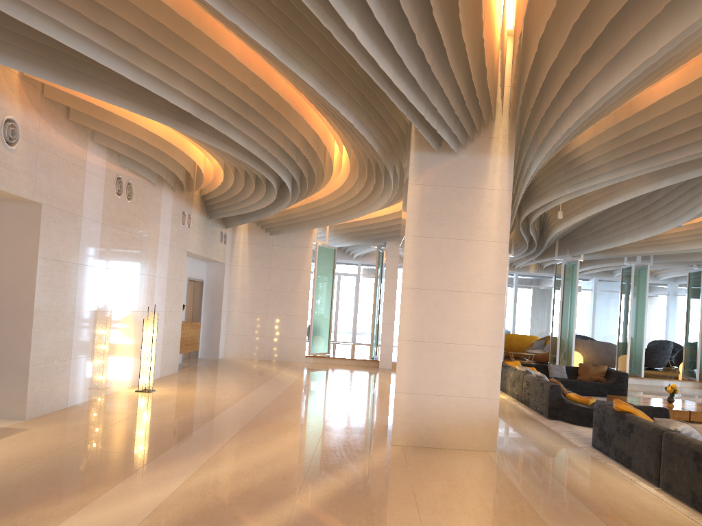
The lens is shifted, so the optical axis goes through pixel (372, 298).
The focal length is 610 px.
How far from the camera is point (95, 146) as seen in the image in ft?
28.1

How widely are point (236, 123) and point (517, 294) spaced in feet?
62.8

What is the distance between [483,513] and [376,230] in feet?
39.4

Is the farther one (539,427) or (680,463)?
(539,427)

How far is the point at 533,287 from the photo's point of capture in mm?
24556

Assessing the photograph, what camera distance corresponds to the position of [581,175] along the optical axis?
28.0 feet

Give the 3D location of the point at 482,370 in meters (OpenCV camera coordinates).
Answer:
(1.31, 0.86, 7.24)

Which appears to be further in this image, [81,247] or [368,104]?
[81,247]

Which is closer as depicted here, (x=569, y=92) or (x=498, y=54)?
(x=569, y=92)

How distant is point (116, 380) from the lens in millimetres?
9789

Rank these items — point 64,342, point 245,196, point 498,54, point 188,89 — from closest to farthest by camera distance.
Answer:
point 188,89, point 498,54, point 64,342, point 245,196

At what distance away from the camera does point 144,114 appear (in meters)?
6.54

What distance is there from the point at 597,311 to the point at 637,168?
717 inches

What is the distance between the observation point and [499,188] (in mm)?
7282

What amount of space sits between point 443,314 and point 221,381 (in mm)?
6246

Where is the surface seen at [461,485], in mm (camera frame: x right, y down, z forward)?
(834, 1756, 5698)

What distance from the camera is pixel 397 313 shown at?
7725 millimetres

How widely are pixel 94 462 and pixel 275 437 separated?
6.96 feet

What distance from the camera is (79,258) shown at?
27.2 ft

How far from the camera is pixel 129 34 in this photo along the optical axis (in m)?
5.04

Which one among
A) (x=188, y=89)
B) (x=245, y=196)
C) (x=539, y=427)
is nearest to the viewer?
(x=188, y=89)

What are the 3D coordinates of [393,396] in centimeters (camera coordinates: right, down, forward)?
(26, 122, 754)

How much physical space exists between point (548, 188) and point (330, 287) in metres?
9.37
